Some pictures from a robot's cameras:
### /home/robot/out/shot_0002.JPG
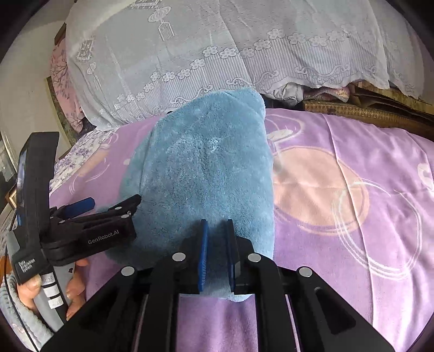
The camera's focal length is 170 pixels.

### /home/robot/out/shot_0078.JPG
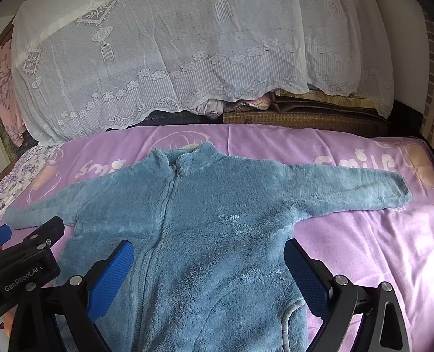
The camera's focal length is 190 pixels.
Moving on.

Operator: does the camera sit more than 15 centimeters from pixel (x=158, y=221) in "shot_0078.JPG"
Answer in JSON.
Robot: {"estimate": true}
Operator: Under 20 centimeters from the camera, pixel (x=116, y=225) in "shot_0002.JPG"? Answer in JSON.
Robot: {"estimate": true}
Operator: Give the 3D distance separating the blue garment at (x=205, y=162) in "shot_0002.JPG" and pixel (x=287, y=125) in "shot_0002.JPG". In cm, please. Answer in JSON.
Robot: {"estimate_cm": 22.4}
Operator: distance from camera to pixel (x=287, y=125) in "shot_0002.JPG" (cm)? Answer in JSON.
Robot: {"estimate_cm": 28.7}
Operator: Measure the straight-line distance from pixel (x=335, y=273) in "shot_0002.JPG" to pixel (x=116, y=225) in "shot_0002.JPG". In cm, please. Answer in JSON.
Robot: {"estimate_cm": 19.2}
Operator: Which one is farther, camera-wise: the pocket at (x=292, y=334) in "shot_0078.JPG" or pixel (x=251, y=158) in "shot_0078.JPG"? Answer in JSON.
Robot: {"estimate": "pixel (x=251, y=158) in \"shot_0078.JPG\""}
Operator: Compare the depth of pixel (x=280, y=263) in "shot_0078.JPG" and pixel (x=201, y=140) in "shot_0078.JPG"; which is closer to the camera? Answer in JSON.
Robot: {"estimate": "pixel (x=280, y=263) in \"shot_0078.JPG\""}
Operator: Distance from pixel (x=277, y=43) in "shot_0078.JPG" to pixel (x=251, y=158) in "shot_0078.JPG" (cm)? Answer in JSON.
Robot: {"estimate_cm": 39.9}
